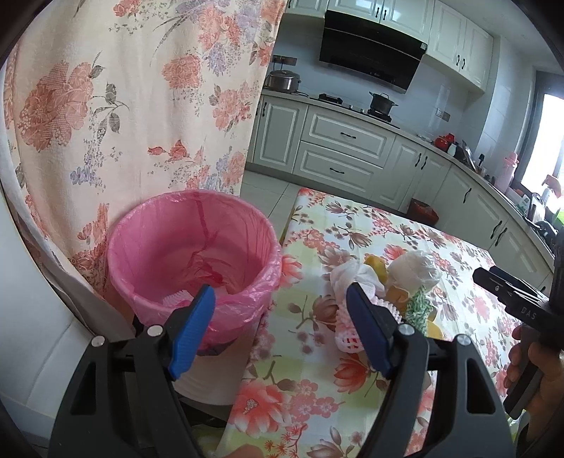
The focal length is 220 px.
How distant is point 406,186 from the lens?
1.648 m

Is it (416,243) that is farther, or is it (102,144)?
(416,243)

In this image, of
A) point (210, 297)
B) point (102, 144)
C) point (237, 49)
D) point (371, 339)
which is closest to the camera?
point (371, 339)

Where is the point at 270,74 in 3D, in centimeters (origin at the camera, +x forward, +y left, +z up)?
(153.1, 8.5, 136.7)

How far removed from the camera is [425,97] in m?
1.521

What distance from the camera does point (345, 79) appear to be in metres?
1.682

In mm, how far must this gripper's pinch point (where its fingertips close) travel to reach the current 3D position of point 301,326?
182

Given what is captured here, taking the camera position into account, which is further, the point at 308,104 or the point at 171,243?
the point at 308,104

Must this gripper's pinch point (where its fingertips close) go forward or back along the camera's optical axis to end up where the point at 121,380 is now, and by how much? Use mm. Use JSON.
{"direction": "back", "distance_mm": 77}

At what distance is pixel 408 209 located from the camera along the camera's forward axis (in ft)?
5.529

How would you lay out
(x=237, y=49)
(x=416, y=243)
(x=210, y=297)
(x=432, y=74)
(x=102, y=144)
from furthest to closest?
1. (x=432, y=74)
2. (x=416, y=243)
3. (x=237, y=49)
4. (x=102, y=144)
5. (x=210, y=297)

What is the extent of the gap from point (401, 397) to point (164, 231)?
40.2 centimetres

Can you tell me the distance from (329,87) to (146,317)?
2.292m

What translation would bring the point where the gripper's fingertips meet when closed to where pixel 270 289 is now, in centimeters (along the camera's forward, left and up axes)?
(10.2, 1.1, -2.8)

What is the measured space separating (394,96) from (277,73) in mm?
1155

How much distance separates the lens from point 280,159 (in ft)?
6.064

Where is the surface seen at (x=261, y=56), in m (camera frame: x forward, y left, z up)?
(0.488, 0.057, 0.522)

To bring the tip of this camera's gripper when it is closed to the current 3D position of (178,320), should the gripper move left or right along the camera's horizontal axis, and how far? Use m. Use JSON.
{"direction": "left", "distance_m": 0.043}

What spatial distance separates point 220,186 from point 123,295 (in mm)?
485

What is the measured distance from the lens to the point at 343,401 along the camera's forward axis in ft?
0.662

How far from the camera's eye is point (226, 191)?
671 millimetres

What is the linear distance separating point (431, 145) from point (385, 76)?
2.653ft

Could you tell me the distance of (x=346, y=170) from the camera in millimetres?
1740

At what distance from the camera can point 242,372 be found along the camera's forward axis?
237 millimetres

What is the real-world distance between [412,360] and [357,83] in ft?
7.598

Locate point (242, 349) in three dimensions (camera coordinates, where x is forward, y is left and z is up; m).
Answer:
(0.263, 0.052, -0.159)

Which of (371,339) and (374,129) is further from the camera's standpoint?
(374,129)
